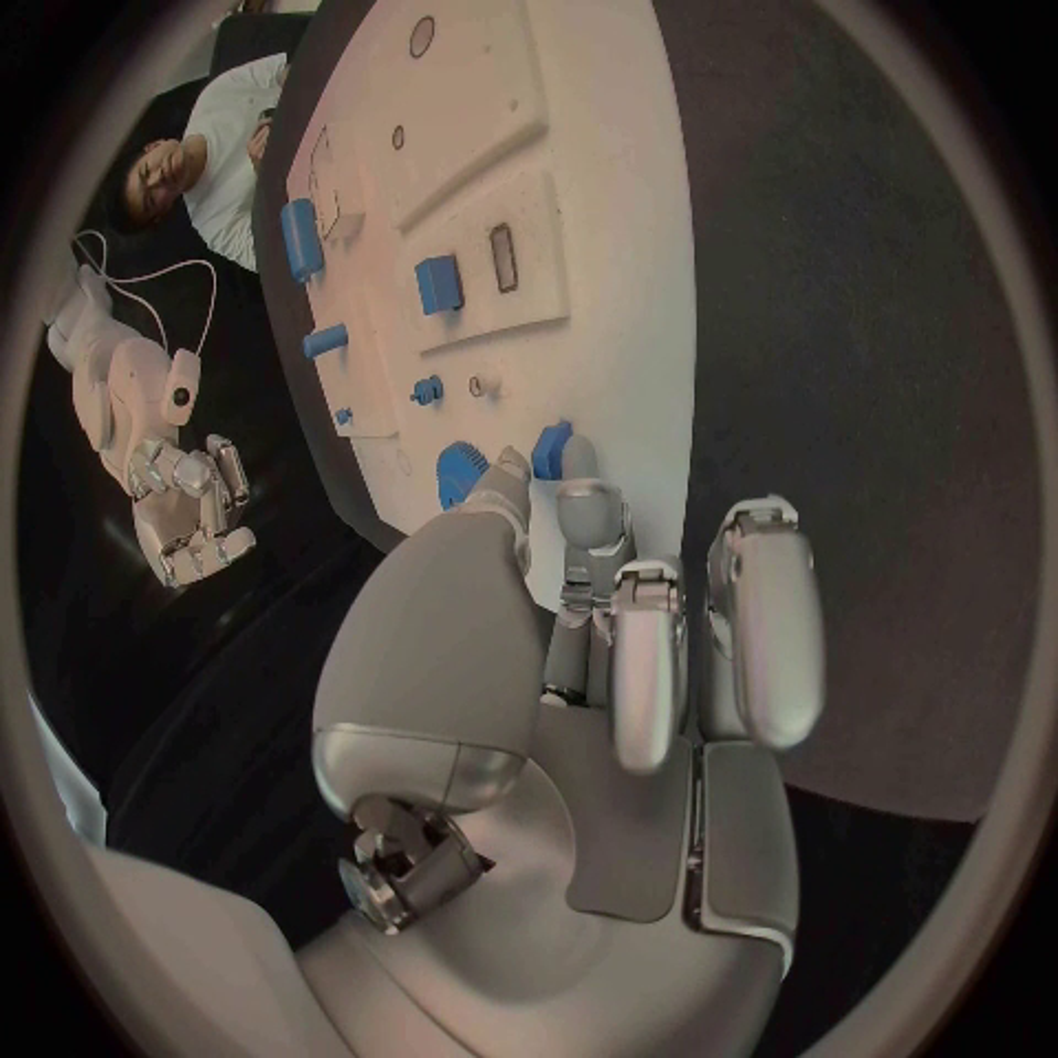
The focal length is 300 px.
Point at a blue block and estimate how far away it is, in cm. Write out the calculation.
Pixel: (439, 276)
Opposite edges: (434, 259), (444, 309)
Span in the image = √((444 − 434)² + (309 − 259)²) = 51 px
Actual span ≈ 2.2 cm
Distance from the camera = focal length × actual span ÷ span in the image = 300 × 2.2 ÷ 51 = 12.9 cm
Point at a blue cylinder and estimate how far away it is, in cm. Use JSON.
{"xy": [307, 263], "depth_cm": 18.1}
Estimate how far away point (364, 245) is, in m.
0.162
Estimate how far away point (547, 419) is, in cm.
16.6
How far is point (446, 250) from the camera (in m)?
0.129
